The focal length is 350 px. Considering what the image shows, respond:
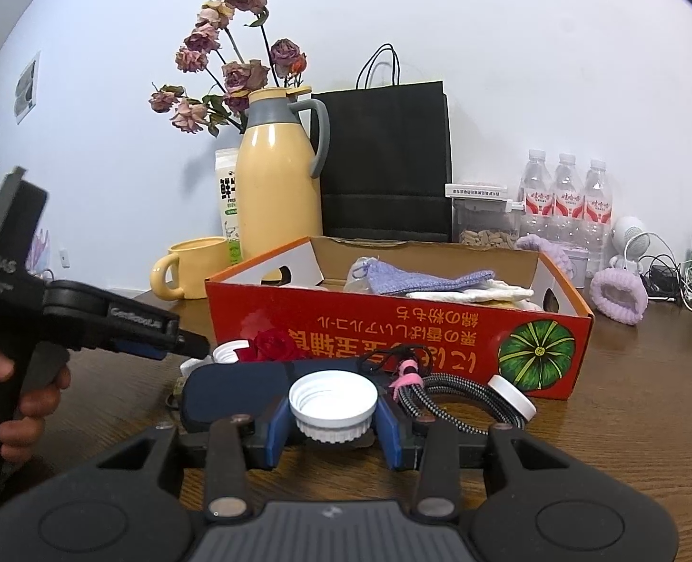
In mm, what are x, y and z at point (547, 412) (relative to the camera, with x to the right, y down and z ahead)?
(150, 92, 217)

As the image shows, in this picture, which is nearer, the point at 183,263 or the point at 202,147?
the point at 183,263

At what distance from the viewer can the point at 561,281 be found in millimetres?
298

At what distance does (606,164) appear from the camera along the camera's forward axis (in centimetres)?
52.7

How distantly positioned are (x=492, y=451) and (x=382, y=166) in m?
0.578

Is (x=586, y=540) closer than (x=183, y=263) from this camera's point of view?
Yes

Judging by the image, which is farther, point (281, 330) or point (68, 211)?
point (68, 211)

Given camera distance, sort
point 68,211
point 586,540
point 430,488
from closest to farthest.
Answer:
point 586,540
point 430,488
point 68,211

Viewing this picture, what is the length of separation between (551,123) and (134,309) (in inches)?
28.18

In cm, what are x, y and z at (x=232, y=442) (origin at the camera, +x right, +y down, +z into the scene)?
(-2.8, 3.9, 7.7)

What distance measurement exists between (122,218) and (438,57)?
107.7 cm

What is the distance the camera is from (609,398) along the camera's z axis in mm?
222

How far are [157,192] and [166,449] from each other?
1.075m

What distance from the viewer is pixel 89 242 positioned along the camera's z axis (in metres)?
1.161

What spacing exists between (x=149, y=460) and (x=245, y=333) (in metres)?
0.256

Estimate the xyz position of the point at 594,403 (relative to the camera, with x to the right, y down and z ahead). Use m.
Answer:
(0.200, 0.091, 0.219)

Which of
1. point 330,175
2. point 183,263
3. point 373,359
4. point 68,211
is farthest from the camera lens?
point 68,211

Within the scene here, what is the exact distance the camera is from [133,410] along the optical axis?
9.11 inches

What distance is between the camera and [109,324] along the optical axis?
157mm

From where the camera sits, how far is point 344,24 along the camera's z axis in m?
0.629

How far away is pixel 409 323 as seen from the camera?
0.254 meters

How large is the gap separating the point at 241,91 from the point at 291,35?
281 mm

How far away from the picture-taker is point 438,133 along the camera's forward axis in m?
0.536
